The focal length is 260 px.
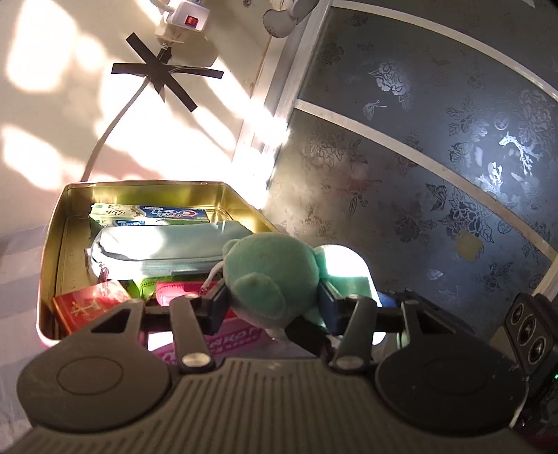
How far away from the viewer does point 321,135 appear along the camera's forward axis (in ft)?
1.775

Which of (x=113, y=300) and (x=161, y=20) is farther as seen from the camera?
(x=161, y=20)

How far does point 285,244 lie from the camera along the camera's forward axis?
13.7 cm

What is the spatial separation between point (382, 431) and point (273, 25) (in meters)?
0.443

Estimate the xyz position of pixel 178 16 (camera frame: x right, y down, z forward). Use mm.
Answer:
(-135, -297, 265)

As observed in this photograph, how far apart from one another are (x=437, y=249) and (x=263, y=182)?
436 mm

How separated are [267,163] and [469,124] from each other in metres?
0.467

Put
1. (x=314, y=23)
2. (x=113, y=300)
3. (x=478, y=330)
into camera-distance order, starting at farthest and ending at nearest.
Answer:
(x=314, y=23) > (x=478, y=330) > (x=113, y=300)

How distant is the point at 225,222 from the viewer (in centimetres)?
38.0

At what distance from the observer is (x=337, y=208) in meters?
0.559

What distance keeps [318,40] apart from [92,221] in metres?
0.581

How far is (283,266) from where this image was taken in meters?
0.130

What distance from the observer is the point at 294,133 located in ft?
1.901

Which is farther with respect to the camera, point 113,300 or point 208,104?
point 208,104

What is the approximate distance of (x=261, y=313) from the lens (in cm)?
12.4

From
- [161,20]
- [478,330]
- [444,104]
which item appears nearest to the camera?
[161,20]

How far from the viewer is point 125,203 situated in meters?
0.401

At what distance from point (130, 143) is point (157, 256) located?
241mm

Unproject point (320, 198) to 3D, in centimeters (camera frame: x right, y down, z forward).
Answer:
(10.8, -6.1, 57.9)

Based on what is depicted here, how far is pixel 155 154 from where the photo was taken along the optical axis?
1.484ft

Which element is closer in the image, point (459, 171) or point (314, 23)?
point (459, 171)

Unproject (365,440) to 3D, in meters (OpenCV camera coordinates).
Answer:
(0.018, 0.041, 0.035)

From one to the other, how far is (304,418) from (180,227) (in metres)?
0.332
